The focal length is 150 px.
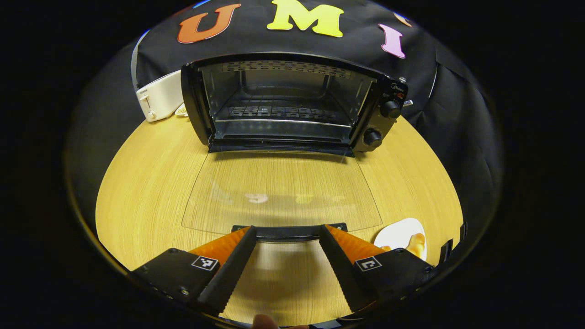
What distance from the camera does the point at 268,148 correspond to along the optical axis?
238 mm

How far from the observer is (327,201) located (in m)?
0.209

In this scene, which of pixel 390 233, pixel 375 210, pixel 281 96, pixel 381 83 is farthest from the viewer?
pixel 281 96

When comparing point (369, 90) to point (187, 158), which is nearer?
point (369, 90)

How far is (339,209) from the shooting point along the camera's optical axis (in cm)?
20.2

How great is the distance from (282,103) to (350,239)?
329 mm

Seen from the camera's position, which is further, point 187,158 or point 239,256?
point 187,158

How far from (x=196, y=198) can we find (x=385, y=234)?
29.8 cm

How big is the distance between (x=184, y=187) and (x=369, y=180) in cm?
32.3

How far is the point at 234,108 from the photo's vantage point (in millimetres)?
261

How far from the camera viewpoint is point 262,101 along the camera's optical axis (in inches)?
12.27

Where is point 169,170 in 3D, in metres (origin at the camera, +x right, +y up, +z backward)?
(-0.234, -0.004, -0.208)

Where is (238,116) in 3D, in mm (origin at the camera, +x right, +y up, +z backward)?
(-99, 112, -244)

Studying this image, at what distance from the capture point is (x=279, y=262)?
147mm

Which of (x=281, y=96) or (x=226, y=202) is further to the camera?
(x=281, y=96)

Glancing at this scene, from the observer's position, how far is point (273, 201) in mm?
203

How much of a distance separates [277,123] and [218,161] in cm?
12.9

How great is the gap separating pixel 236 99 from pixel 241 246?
32.6cm

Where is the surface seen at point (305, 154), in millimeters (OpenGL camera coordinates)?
(25, 30, -266)

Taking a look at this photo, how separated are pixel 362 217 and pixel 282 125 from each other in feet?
0.683

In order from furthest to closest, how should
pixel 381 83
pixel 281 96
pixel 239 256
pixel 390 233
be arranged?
pixel 281 96, pixel 390 233, pixel 381 83, pixel 239 256

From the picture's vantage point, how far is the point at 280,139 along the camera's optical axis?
23.6 centimetres
